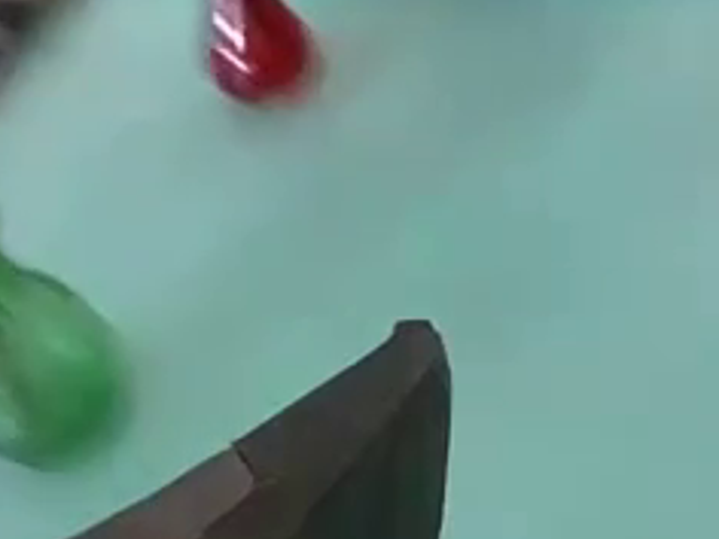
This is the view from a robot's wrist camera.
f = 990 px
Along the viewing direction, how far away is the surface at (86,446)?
0.494 meters.
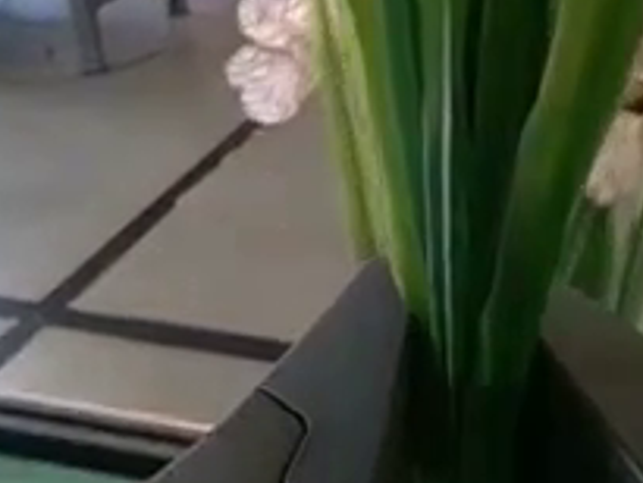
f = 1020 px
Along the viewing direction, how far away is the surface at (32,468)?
0.456 meters.
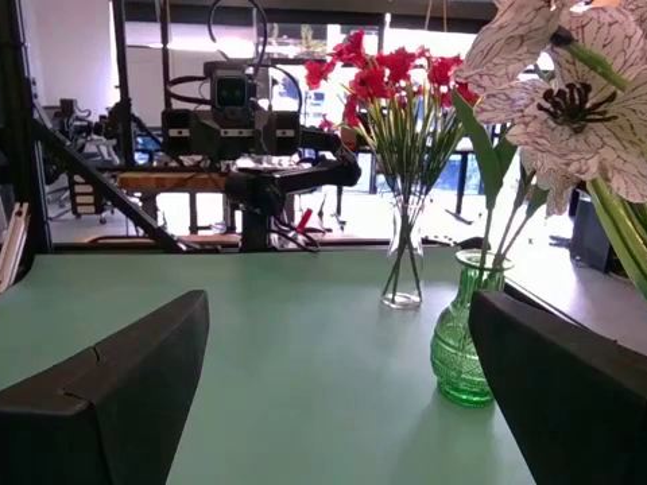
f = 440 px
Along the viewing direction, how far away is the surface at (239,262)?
0.742 meters.
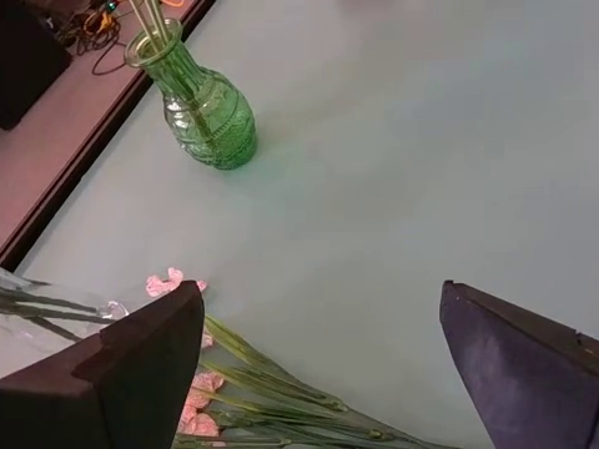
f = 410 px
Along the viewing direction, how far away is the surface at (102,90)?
2.220 meters.
